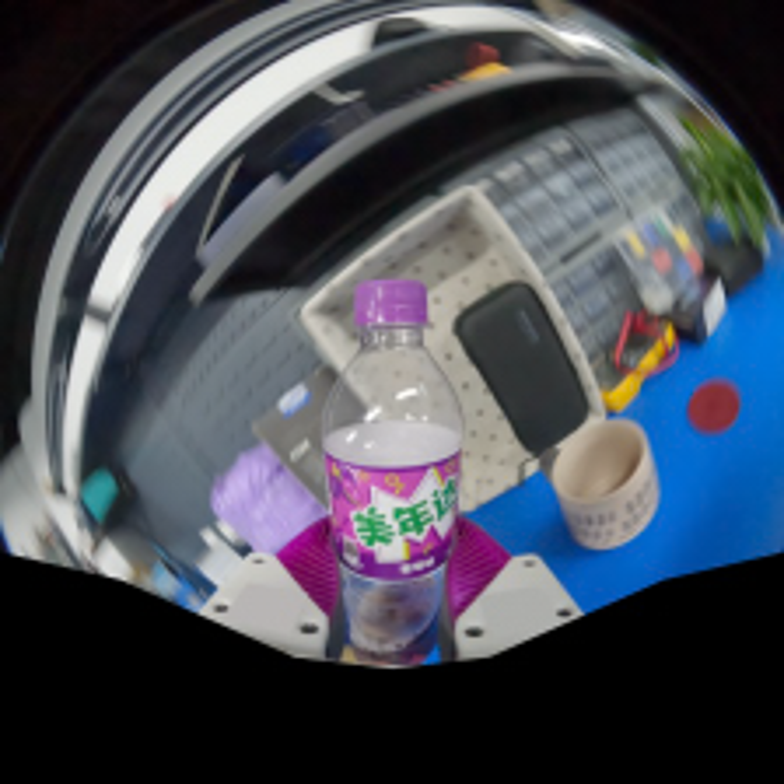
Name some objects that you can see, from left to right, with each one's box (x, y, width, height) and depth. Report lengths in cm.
purple cloth: [210, 444, 116, 109], 43.8 cm
beige cup: [550, 420, 112, 130], 25.2 cm

